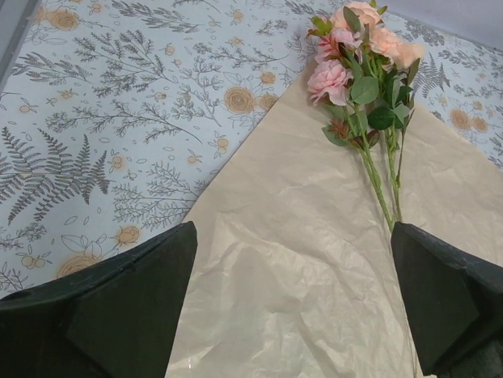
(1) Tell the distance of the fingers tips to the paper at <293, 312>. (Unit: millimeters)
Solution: 246mm
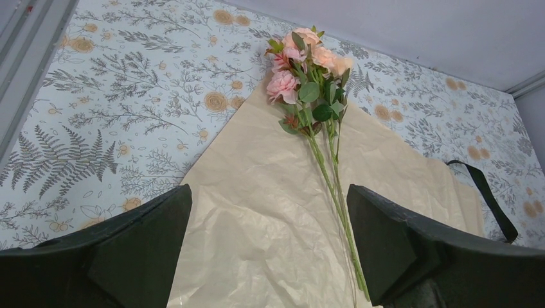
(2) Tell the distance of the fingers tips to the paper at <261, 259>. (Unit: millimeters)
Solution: 266mm
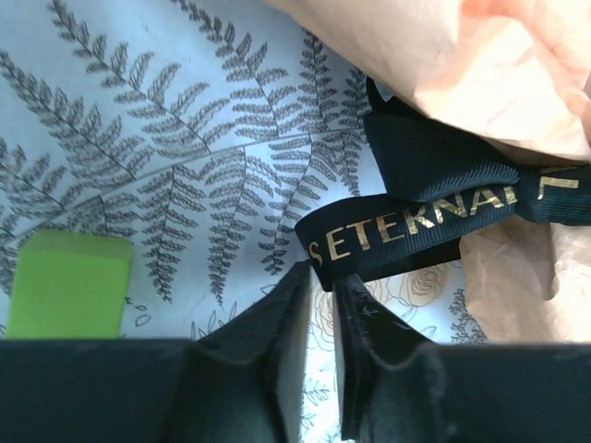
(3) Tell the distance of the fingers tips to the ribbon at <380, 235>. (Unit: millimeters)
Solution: 37mm
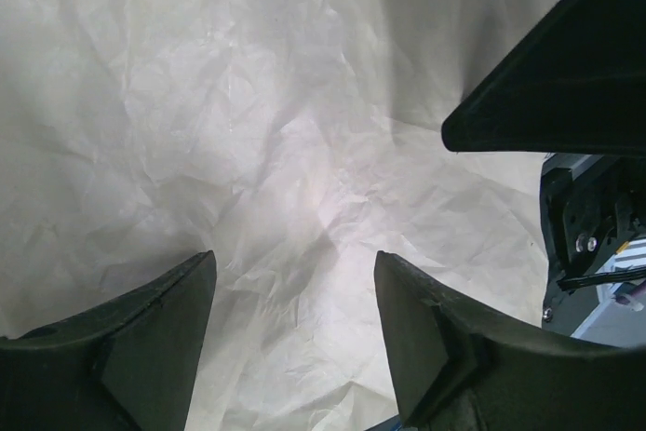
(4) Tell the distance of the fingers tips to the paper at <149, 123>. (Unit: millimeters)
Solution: 70mm
